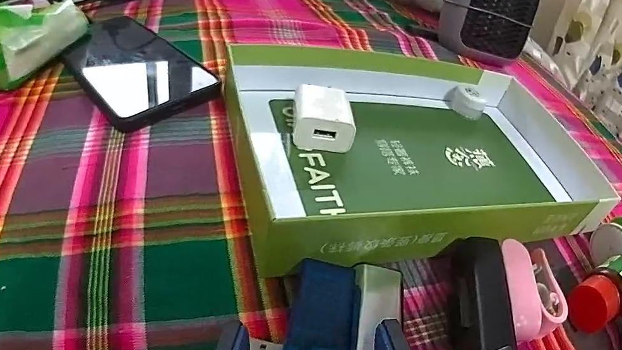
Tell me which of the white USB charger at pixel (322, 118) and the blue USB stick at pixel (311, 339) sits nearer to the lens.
That's the blue USB stick.
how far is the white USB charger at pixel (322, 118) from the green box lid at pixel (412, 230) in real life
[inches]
Best guess: 3.3 inches.
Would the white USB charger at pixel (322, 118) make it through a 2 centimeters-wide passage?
no
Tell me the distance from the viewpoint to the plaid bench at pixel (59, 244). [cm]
It's roughly 14.6 centimeters from the lens.
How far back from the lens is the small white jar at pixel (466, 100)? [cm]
26.6 centimeters, roughly.
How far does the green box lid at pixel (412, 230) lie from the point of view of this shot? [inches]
Depth: 6.0 inches.
